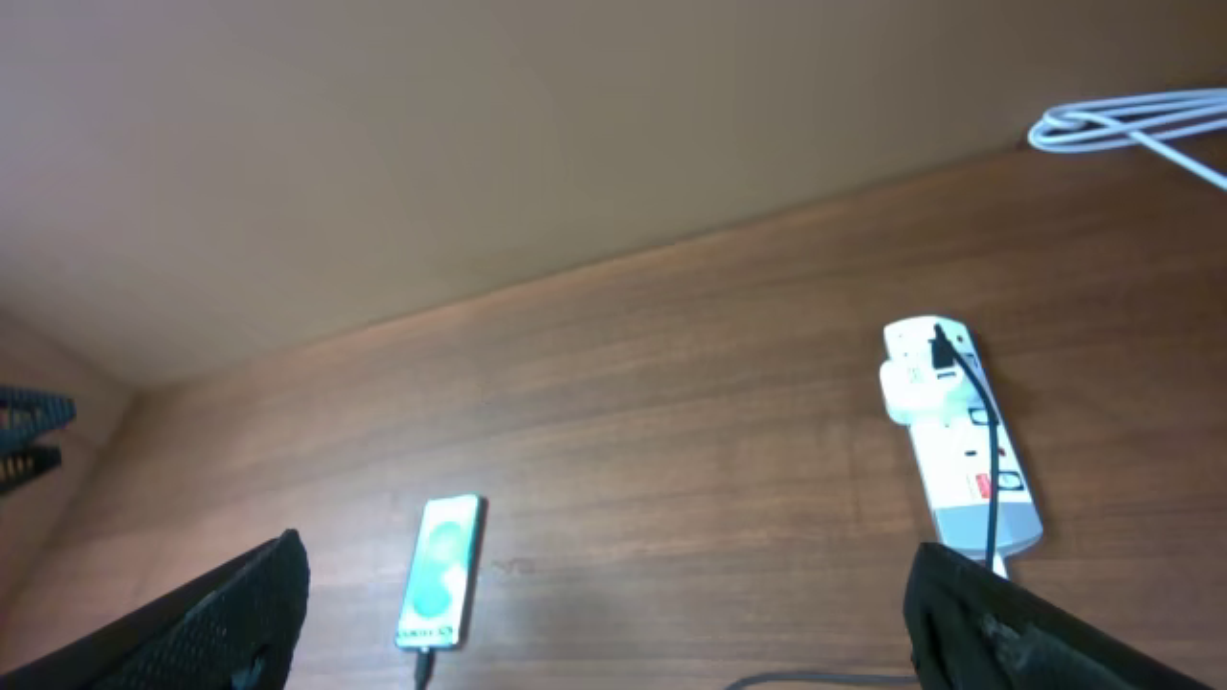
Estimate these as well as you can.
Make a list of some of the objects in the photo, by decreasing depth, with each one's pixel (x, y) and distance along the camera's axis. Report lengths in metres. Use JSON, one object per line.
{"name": "white coiled cable", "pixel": [1149, 121], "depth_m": 0.583}
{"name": "teal rectangular device", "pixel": [436, 608], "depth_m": 0.578}
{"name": "black cable", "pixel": [946, 355], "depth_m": 0.478}
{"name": "white power strip", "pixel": [944, 414], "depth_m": 0.478}

